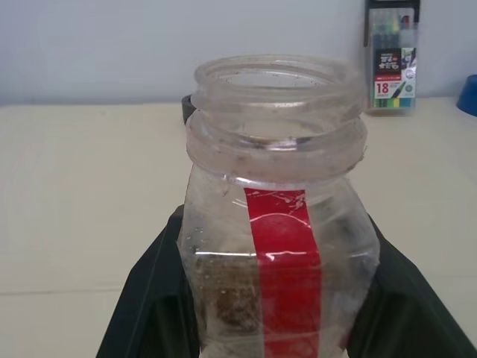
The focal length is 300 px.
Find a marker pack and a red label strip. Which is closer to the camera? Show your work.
Marker pack: at (391, 24), depth ≈ 43.9 cm
Red label strip: at (288, 259), depth ≈ 5.7 cm
Compare the depths: 5.7 < 43.9
Answer: red label strip
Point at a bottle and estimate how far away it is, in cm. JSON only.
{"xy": [279, 245], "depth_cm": 6.0}
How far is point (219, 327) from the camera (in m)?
0.064
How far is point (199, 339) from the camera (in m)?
0.067
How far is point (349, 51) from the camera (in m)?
0.487
